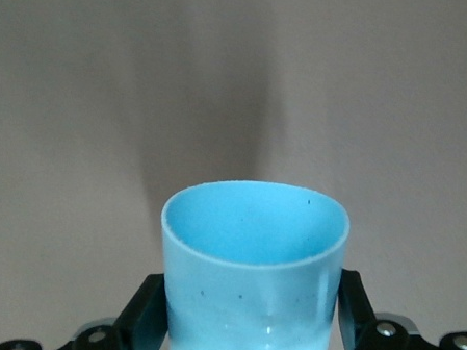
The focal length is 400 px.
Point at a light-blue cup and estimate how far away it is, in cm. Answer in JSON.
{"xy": [254, 249], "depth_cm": 18.7}
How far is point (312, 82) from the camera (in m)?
0.239
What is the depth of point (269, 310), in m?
0.125
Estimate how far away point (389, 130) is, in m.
0.250
